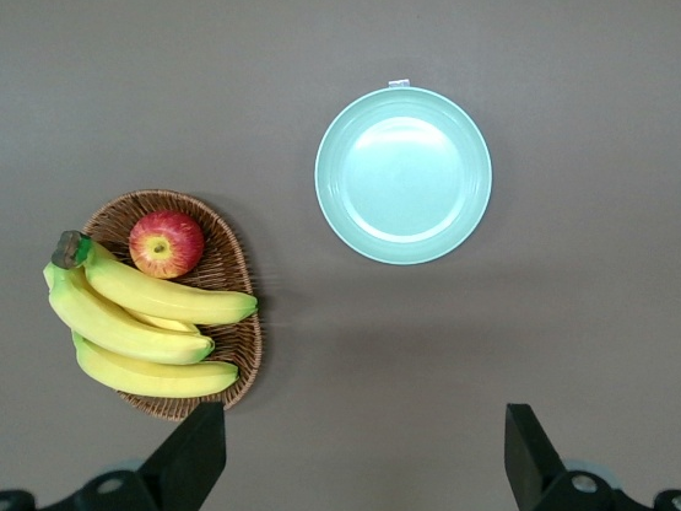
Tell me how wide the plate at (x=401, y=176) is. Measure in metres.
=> 0.196 metres
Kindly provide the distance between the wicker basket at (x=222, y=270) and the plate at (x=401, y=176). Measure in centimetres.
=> 23.7 centimetres
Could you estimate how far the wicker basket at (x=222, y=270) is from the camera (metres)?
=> 0.558 metres
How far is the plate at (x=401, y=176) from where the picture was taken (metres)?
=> 0.545 metres
